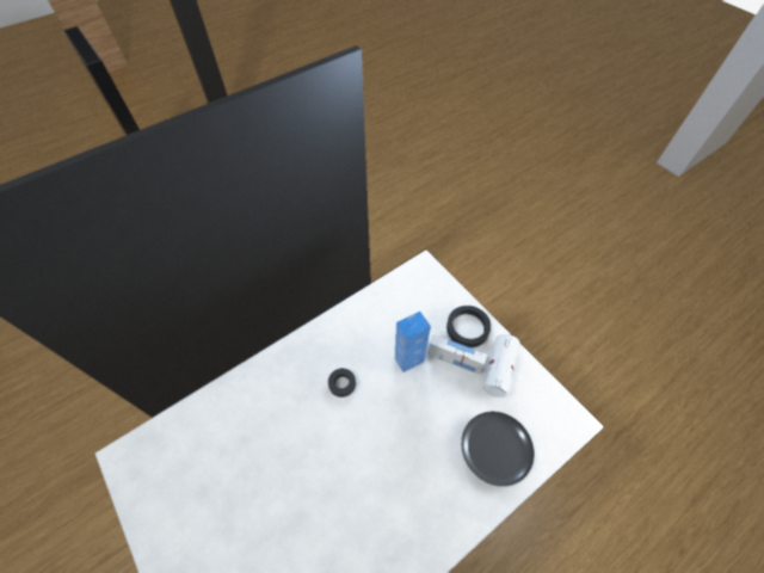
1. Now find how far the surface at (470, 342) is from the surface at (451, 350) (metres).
0.072
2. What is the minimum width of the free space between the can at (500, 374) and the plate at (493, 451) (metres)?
0.032
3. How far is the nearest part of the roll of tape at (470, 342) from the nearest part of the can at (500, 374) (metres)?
0.016
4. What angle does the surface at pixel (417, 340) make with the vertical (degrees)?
0
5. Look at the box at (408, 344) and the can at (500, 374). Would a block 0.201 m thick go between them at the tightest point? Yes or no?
no
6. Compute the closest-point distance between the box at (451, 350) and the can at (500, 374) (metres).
0.012
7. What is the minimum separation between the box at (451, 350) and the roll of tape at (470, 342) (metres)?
0.026
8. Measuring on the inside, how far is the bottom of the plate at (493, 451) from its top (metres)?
0.012
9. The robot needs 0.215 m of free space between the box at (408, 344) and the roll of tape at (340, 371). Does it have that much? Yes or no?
no
